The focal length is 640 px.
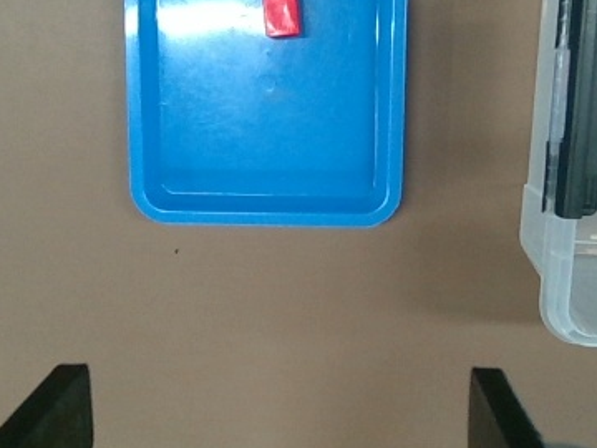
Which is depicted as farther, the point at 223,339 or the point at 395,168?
the point at 223,339

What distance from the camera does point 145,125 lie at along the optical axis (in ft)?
2.06

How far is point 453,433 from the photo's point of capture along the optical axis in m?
0.71

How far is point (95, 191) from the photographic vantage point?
0.66 meters

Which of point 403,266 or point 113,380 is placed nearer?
point 403,266

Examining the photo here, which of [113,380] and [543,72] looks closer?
[543,72]

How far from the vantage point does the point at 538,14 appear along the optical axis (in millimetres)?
597

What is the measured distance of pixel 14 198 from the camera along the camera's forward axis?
0.67 m

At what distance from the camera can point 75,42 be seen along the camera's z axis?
629 mm

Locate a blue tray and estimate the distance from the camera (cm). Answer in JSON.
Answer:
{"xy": [266, 140], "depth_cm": 64.2}

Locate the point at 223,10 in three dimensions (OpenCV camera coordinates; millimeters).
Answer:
(-73, -208, 612)

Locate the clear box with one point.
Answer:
(579, 274)

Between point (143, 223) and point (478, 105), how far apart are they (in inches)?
14.15

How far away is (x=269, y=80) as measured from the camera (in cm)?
62.7

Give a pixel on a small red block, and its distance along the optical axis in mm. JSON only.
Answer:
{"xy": [279, 9], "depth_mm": 577}

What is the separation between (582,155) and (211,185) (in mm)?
356

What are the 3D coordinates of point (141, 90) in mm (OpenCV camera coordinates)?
(-151, -129, 617)

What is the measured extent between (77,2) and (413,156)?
0.37m

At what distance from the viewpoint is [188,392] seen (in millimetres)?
713

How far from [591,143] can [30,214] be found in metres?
0.54
